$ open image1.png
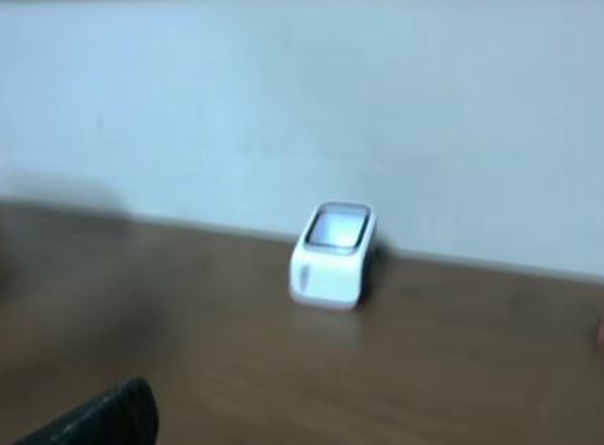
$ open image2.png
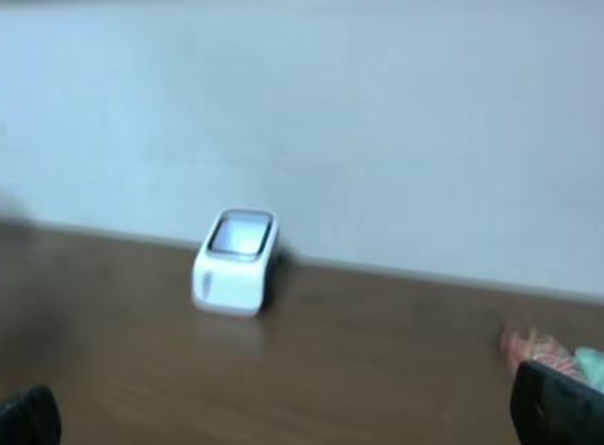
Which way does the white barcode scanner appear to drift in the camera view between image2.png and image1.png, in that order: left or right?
right
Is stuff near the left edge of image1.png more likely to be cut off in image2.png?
yes
